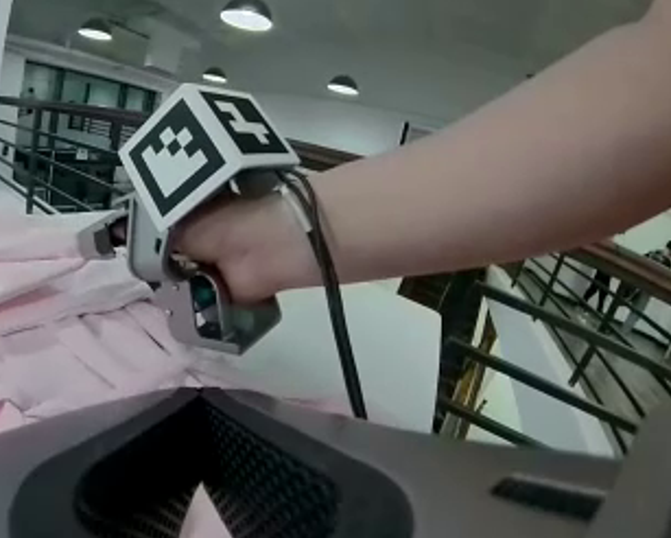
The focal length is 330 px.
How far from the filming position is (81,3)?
3352 mm

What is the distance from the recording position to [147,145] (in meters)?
0.161

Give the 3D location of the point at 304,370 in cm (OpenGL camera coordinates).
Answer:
(-2.6, -10.0, -32.5)

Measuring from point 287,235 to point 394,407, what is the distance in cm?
23.0

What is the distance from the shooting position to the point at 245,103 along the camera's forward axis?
18.9 centimetres

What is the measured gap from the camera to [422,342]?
1.602 feet

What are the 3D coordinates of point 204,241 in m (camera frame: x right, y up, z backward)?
(-0.078, 0.016, -0.187)

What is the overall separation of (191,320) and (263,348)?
0.435ft

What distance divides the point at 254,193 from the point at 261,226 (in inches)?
0.77

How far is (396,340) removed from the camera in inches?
18.23

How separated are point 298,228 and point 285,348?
192mm

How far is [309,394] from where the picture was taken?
0.295 metres

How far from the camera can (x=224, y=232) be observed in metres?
0.186

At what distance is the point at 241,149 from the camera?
6.28 inches

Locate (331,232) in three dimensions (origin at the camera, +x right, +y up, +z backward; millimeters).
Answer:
(-2, 20, -189)

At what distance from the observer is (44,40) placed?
119.85 inches
